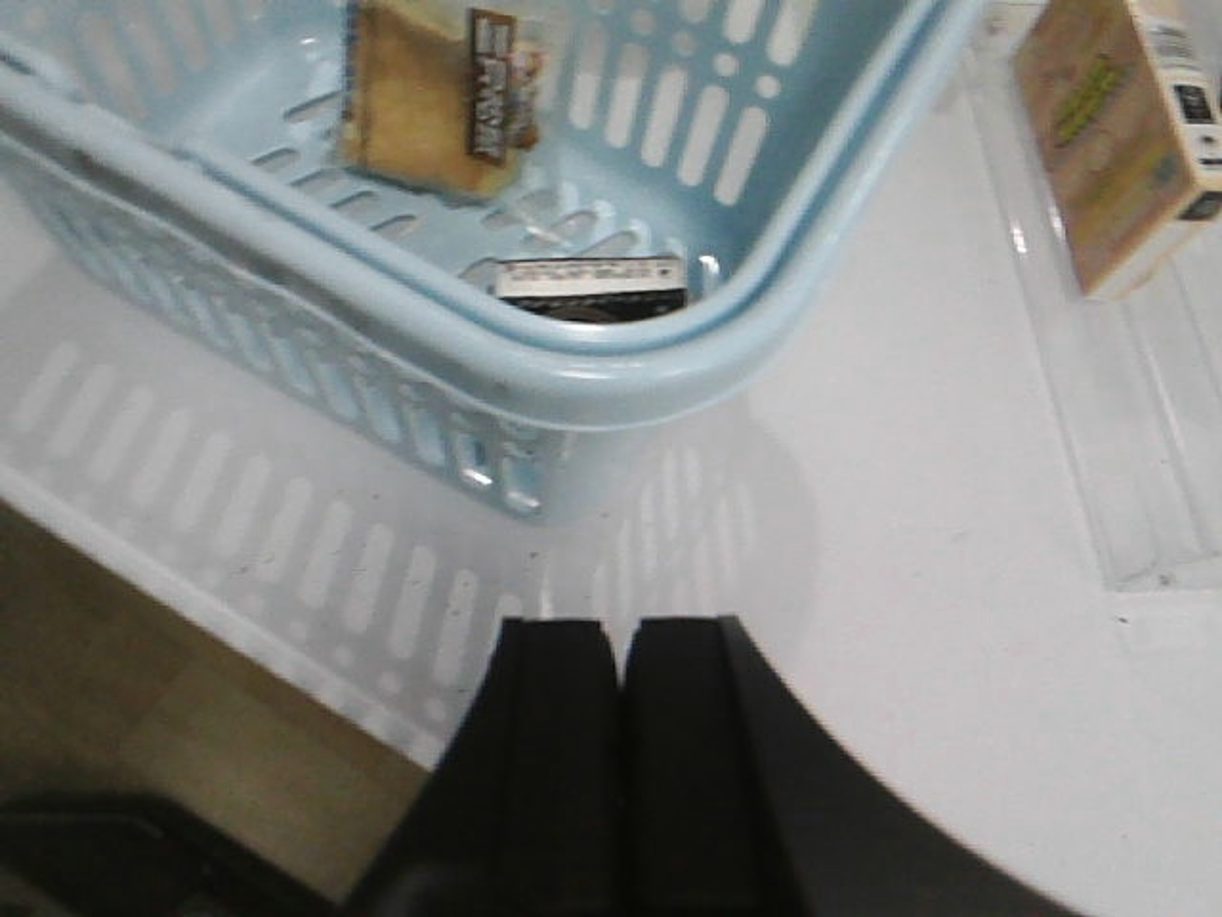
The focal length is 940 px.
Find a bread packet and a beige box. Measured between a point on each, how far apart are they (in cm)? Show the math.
Bread packet: at (443, 86), depth ≈ 38.5 cm
Beige box: at (1117, 94), depth ≈ 41.9 cm
Gap in the image plane ≈ 29.2 cm
Depth gap = 41.9 - 38.5 = 3.4 cm
Distance = √(gap in the image plane² + depth gap²) = √(29.2² + 3.4²) = 29.4 cm
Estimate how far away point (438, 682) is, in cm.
34.5
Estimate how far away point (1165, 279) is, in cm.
46.4
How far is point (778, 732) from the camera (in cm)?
8.6
